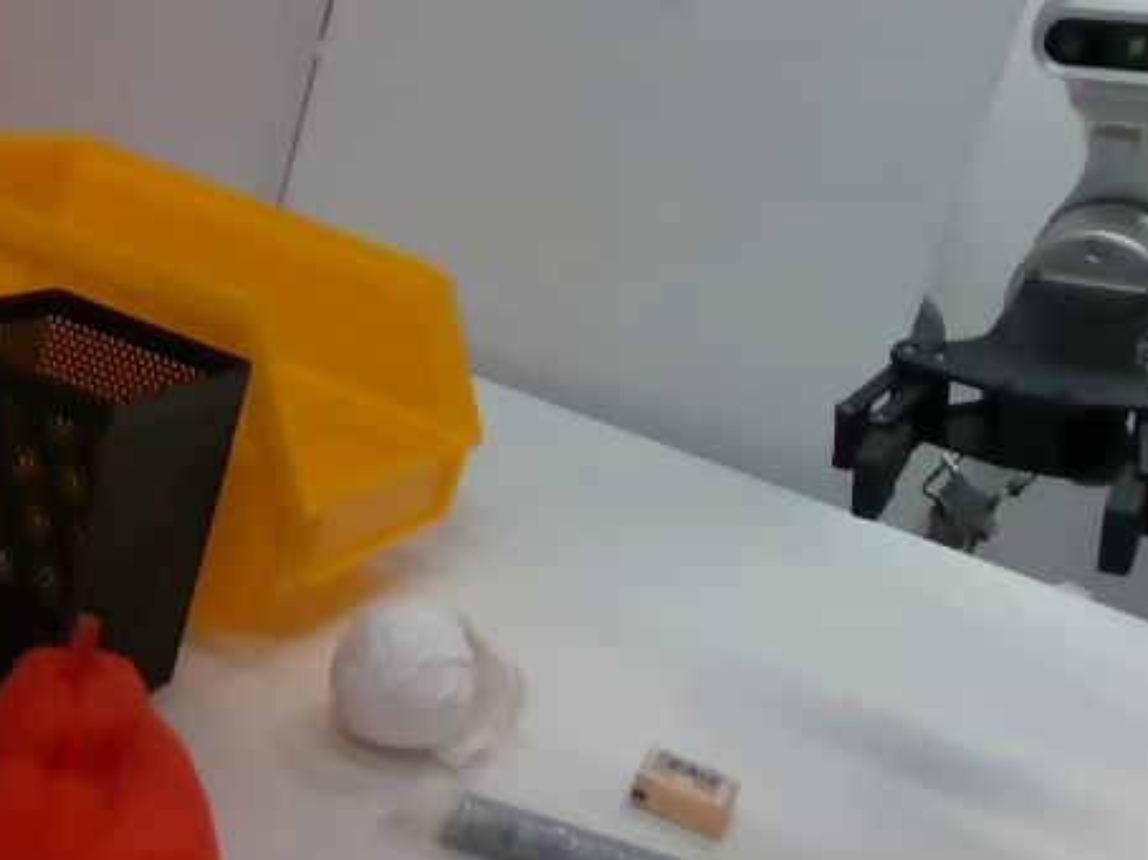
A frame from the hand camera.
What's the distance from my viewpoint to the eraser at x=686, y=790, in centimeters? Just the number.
49.7

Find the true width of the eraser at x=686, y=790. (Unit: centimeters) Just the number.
1.9

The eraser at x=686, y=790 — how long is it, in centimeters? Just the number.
3.2

